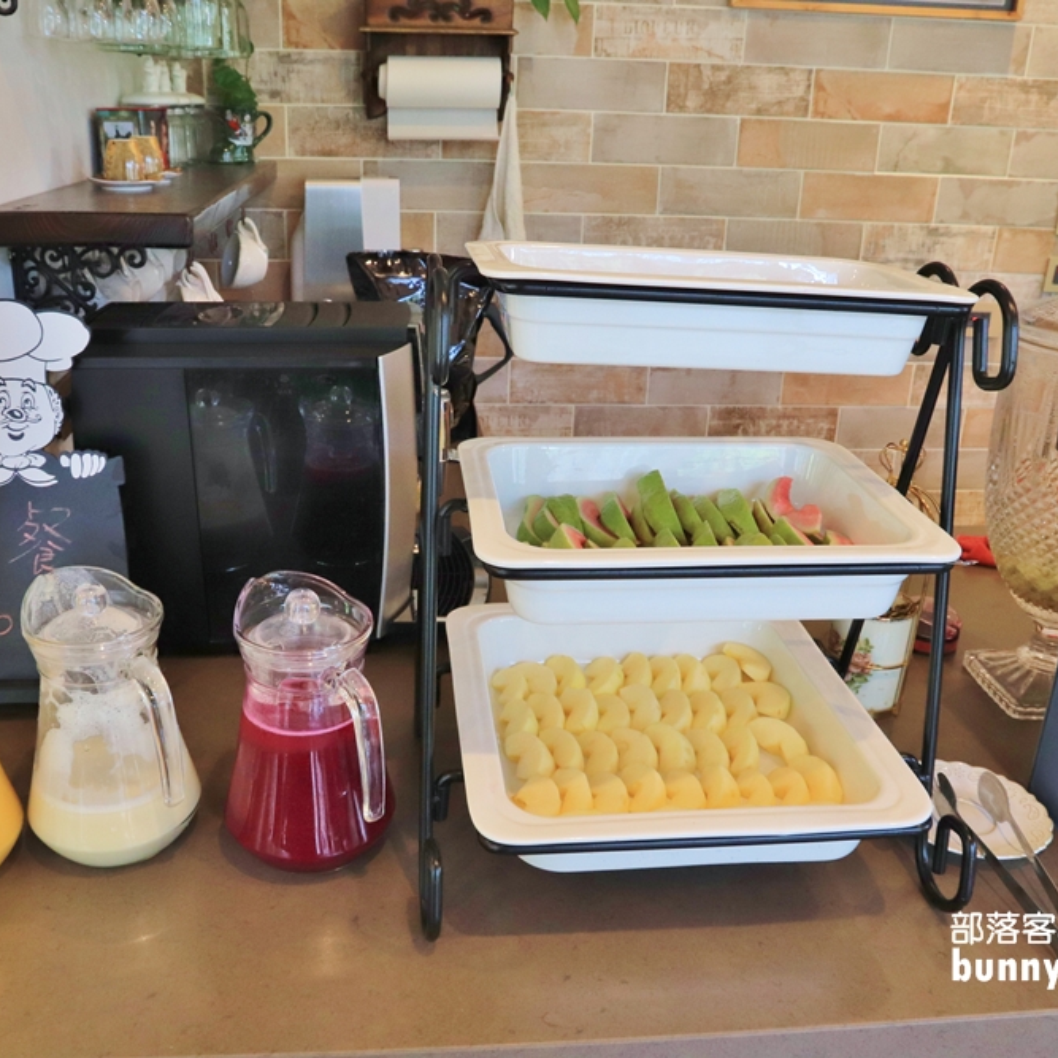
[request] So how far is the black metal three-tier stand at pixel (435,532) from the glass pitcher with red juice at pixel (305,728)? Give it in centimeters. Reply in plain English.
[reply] The straight-line distance between the black metal three-tier stand at pixel (435,532) and the glass pitcher with red juice at pixel (305,728) is 17.4 centimeters.
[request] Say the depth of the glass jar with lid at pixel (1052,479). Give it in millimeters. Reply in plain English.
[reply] The glass jar with lid at pixel (1052,479) has a depth from the camera of 1178 millimeters.
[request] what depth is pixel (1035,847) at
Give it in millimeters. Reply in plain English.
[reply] The estimated depth of pixel (1035,847) from the camera is 1036 millimeters.
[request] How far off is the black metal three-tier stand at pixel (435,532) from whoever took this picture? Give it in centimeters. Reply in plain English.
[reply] In this image, the depth of the black metal three-tier stand at pixel (435,532) is roughly 99.7 centimeters.
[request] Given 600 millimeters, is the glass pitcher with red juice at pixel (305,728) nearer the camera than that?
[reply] no
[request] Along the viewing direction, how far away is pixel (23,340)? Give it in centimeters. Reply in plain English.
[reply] From where the picture was taken, pixel (23,340) is about 113.1 centimeters away.
